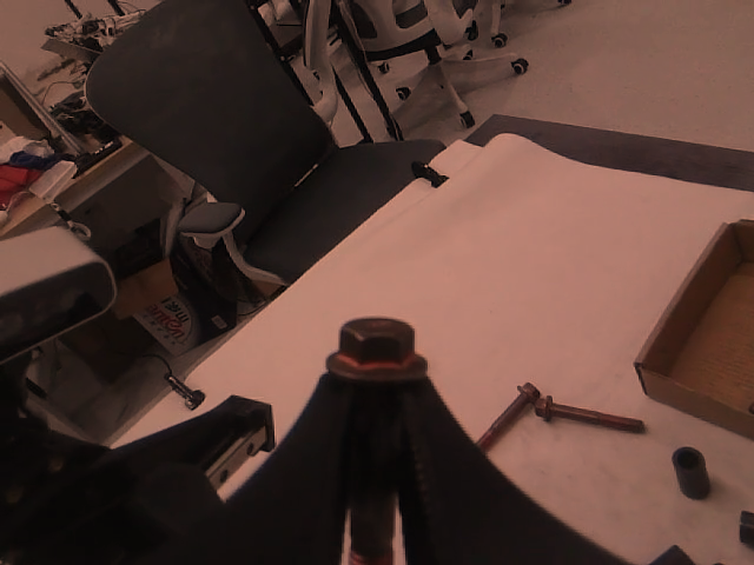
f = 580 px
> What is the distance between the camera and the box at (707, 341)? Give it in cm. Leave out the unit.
43.0
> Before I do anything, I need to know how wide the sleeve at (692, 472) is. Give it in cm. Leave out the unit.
1.8
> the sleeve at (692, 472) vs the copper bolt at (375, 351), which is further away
sleeve
